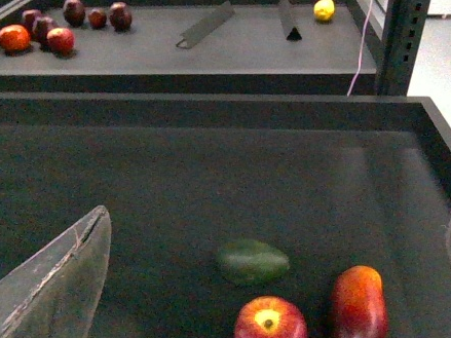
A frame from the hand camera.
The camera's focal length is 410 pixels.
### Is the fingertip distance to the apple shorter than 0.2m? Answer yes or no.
no

